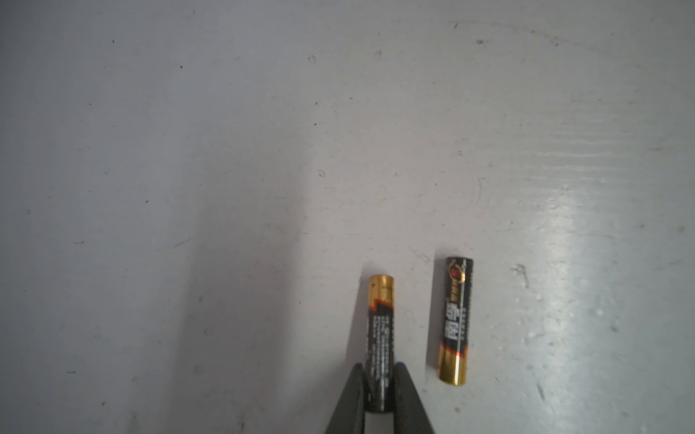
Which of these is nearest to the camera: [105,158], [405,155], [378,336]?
[378,336]

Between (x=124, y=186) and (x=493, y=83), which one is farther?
(x=124, y=186)

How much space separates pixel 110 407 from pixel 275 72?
0.17m

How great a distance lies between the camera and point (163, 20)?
0.14 meters

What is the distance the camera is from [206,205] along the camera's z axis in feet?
0.39

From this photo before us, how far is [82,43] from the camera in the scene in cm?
14.4

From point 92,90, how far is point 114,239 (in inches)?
3.33

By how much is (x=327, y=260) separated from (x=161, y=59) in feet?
0.47

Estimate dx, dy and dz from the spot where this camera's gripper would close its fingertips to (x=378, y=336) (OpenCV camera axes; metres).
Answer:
(0.003, -0.017, -0.007)

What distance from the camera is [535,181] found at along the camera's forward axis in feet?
0.33

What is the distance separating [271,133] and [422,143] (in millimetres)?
73

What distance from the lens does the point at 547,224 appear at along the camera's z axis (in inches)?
3.80

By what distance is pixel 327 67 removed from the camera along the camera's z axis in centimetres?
11.9

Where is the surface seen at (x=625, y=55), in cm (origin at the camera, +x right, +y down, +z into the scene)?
(10.3, -7.0, 10.0)

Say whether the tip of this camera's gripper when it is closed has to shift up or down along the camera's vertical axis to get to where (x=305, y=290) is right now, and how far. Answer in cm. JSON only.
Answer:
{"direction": "up", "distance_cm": 2.8}

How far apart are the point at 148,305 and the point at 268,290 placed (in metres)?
0.06

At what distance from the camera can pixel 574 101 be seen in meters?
0.10

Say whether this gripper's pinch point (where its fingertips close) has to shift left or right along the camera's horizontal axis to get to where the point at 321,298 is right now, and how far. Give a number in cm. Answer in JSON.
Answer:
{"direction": "left", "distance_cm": 2.1}

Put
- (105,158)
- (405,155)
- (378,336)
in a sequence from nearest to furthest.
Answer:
(378,336) < (405,155) < (105,158)

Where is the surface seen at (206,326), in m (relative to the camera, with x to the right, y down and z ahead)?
(-0.077, 0.039, 0.112)

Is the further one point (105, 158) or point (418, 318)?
point (105, 158)

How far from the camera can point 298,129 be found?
0.12 meters

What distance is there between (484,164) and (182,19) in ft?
0.58

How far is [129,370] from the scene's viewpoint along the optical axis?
0.374ft

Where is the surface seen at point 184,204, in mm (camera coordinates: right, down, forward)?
(-94, -14, 121)

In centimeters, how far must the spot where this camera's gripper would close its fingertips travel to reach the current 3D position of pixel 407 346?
1.8
